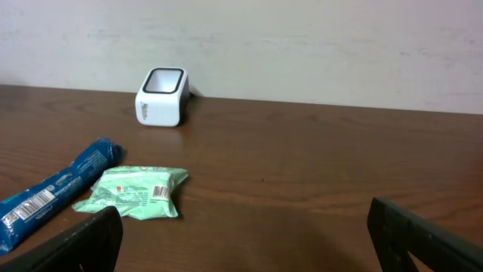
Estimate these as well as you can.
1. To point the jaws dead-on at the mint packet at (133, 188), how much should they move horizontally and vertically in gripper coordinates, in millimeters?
Left by 132mm / down by 113mm.
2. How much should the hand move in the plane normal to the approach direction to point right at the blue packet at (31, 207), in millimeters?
Left by 239mm / down by 119mm.
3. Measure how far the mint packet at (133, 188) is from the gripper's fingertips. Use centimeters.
24.5cm.
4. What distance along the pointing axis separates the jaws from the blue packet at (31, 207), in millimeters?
145mm.
